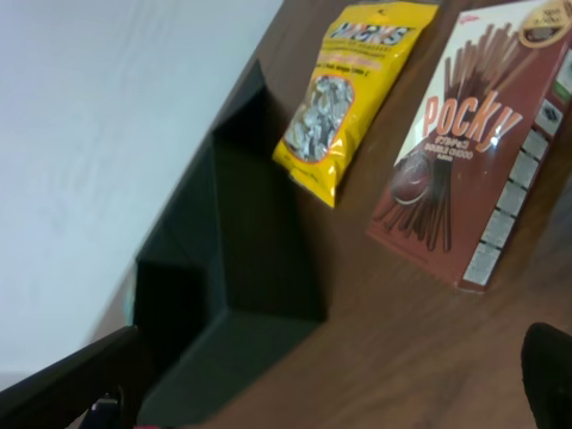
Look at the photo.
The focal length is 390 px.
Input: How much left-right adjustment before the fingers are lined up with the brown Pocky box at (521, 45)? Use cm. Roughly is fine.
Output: 9 centimeters right
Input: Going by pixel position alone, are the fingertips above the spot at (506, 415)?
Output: yes
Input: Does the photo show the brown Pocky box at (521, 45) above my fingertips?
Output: yes
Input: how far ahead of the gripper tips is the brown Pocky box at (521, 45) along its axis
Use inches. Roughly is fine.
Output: 5 inches
